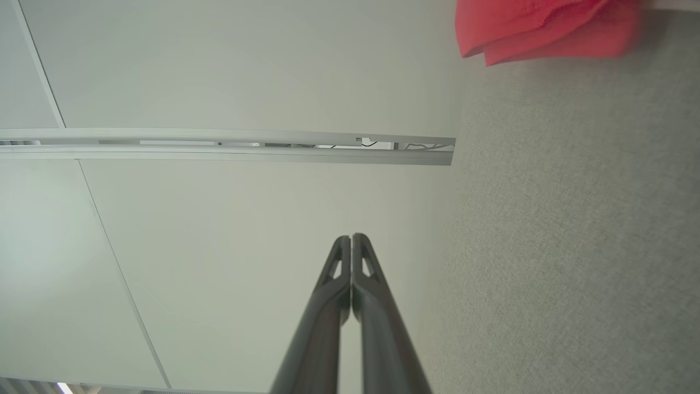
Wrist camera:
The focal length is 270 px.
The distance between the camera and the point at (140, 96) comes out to 0.641 m.
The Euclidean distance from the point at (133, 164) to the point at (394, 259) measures 0.761 m.
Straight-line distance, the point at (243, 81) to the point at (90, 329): 1.018 m.
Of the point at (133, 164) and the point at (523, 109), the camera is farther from the point at (133, 164).
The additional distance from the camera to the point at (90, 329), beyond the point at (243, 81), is 0.292 m.
